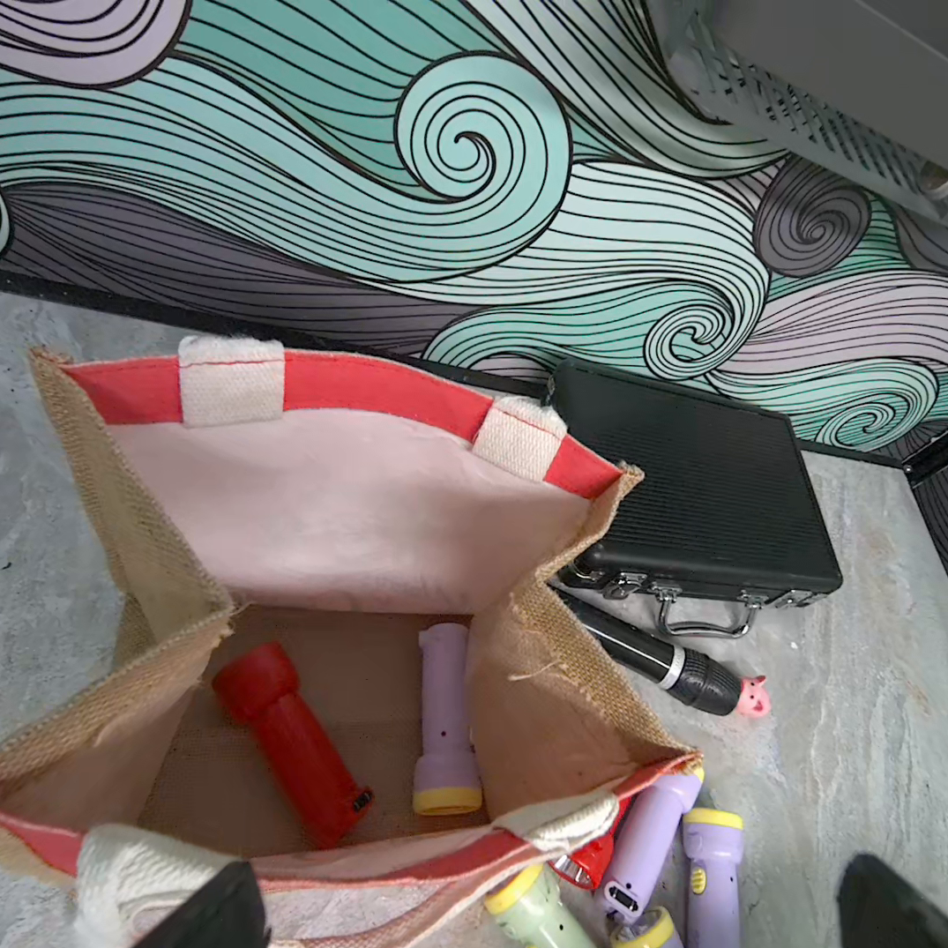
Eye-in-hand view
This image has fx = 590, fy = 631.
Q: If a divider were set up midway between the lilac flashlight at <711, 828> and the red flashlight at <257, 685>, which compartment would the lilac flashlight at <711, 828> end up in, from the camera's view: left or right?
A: Right.
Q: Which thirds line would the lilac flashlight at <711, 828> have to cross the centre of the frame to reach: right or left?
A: Left.
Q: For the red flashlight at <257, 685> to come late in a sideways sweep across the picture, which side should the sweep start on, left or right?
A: Right.
